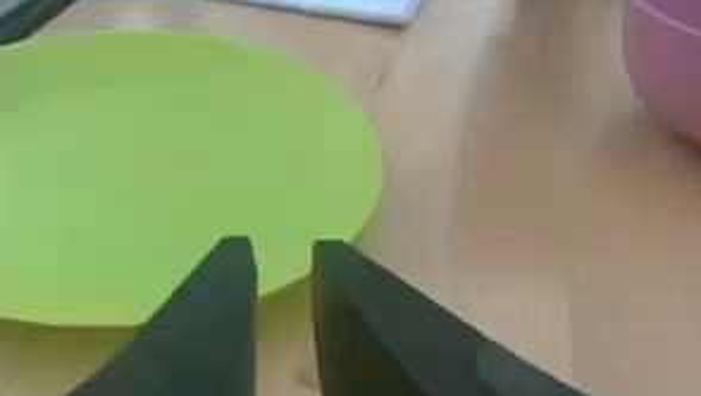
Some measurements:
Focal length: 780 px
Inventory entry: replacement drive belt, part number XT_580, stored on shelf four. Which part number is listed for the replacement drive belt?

XT_580

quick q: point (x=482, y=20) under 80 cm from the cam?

Yes

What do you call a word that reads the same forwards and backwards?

A word that reads the same in both directions is called a palindrome.

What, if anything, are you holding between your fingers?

Nothing between the fingers

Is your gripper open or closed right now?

My gripper is partly open, with a small gap between its fingertips.

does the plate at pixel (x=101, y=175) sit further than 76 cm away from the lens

No

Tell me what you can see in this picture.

Two dark gripper fingers point toward a round, flat green object like a plate on a light wooden surface, with part of a pink rounded object at the right and a white-edged item at the top.

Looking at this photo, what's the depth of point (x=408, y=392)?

7.2 cm

